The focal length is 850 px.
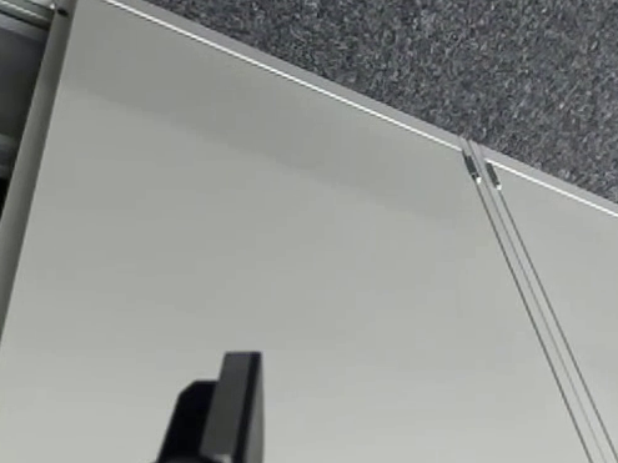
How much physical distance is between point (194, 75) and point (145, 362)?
20.72 inches

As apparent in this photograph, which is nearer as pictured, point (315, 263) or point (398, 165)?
point (315, 263)

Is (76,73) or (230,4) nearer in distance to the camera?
(76,73)

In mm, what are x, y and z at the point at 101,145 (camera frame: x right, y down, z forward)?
(-219, -90, 913)

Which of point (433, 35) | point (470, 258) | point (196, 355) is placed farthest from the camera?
point (433, 35)

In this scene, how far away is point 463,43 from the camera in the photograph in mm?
1296

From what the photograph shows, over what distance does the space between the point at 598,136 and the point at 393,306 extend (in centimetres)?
66.0

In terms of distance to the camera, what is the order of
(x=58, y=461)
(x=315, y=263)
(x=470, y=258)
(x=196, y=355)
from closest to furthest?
1. (x=58, y=461)
2. (x=196, y=355)
3. (x=315, y=263)
4. (x=470, y=258)

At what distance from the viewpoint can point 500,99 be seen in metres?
1.363

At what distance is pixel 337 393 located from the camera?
79.7 centimetres

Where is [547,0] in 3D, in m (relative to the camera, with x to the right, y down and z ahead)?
(0.349, -0.337, 1.265)

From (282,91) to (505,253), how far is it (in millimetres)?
387

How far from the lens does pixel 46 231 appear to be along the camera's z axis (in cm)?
77.2

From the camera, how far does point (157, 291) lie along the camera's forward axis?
2.571ft

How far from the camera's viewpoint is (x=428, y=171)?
1.255 meters

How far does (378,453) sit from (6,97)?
0.595 metres

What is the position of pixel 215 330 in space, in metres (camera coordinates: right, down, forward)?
(-0.086, 0.091, 0.782)

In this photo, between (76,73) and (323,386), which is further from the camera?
(76,73)

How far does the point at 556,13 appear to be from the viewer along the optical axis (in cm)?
128.1

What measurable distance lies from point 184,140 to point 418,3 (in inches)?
17.81

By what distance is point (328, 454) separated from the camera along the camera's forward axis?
73.0 cm

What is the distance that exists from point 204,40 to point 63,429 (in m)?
0.727

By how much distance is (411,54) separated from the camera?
4.265ft
